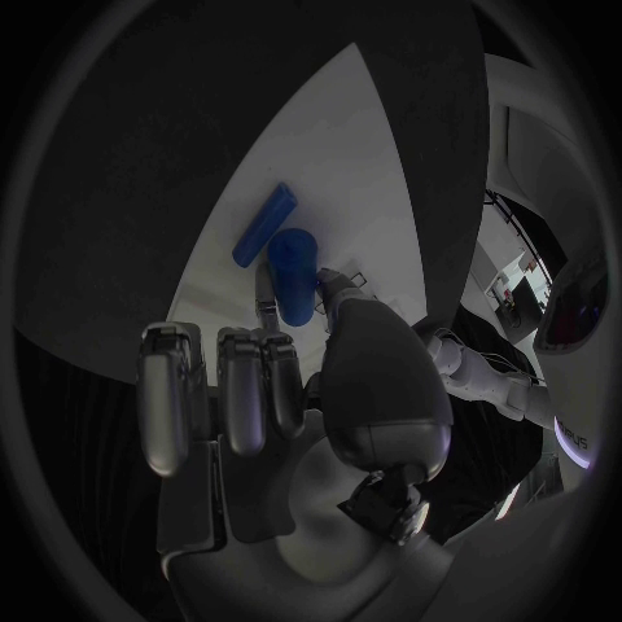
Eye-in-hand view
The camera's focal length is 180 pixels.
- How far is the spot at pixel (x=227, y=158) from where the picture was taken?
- approx. 7.6 centimetres
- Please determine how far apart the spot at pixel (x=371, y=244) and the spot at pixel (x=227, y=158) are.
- approx. 12.5 centimetres
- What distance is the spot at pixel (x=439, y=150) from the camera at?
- approx. 9.4 centimetres
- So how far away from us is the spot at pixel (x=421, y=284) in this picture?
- approx. 22.6 centimetres
